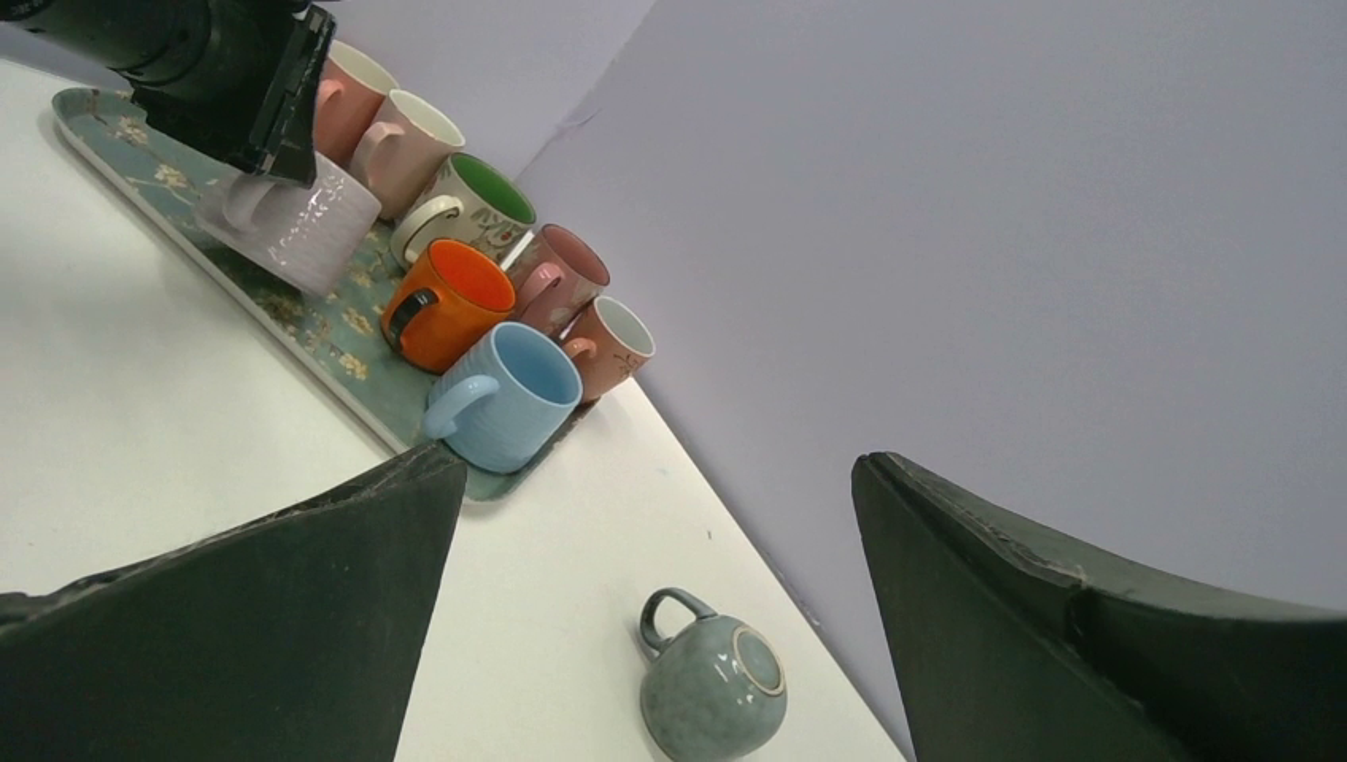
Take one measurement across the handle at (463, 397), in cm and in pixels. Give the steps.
Real size ≈ 6.2 cm
Endpoints: (427, 434), (486, 375)
Size in pixels = sqrt((486 - 427)^2 + (434 - 375)^2) = 83 px
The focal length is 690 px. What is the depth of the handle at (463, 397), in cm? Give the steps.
Depth = focal length * real size / size in pixels = 690 * 6.2 / 83 = 51.5 cm
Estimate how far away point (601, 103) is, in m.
0.928
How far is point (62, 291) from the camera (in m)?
0.406
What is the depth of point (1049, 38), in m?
0.645
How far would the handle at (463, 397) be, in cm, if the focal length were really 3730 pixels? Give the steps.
Depth = focal length * real size / size in pixels = 3730 * 6.2 / 83 = 278.6 cm
